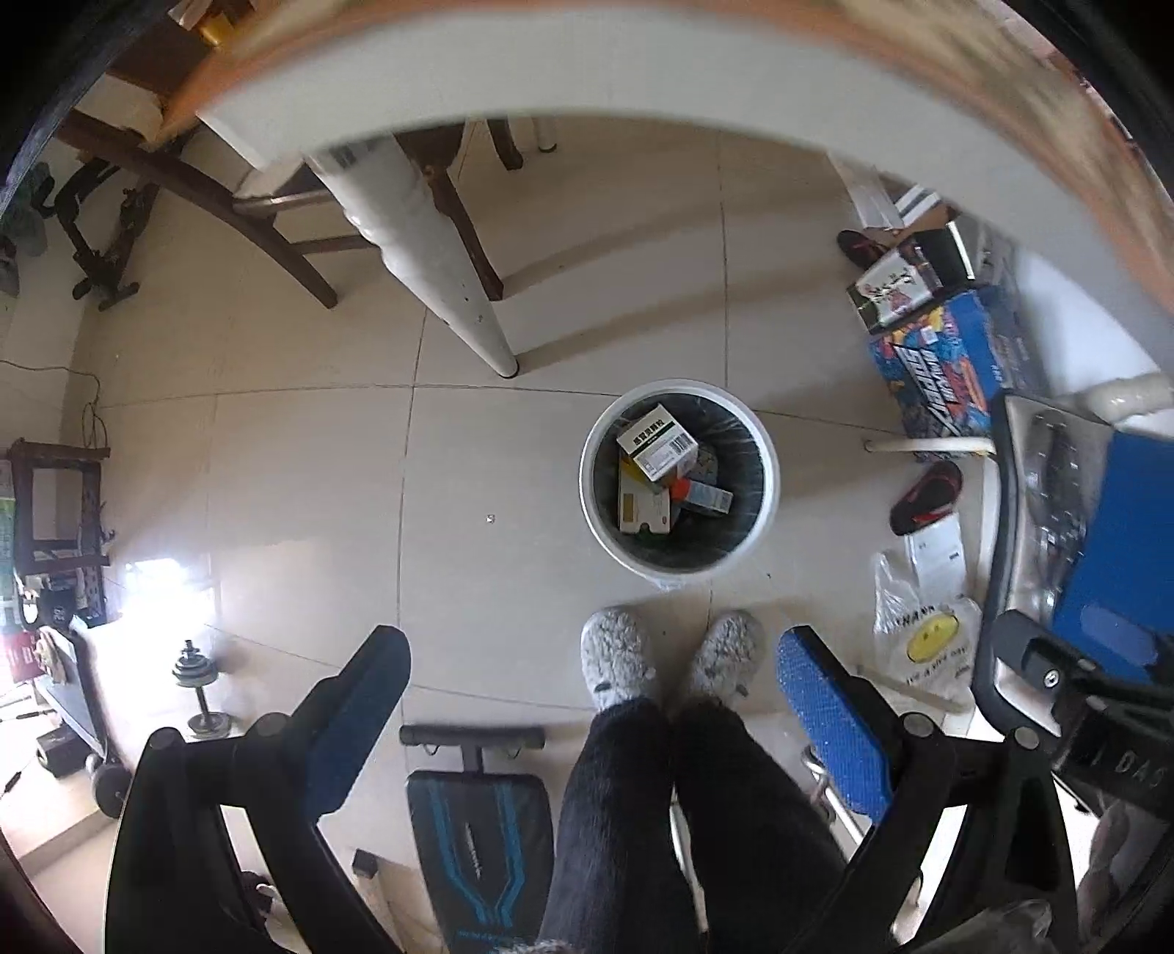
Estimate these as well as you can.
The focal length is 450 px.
The white round trash bin located at column 703, row 548 is approximately 24.8 cm in width.
When the white round trash bin located at column 703, row 548 and the plastic bag located at column 923, row 641 are compared by camera distance, the farther is the plastic bag.
The plastic bag located at column 923, row 641 lies at a distance from the white round trash bin located at column 703, row 548 of about 56.6 cm.
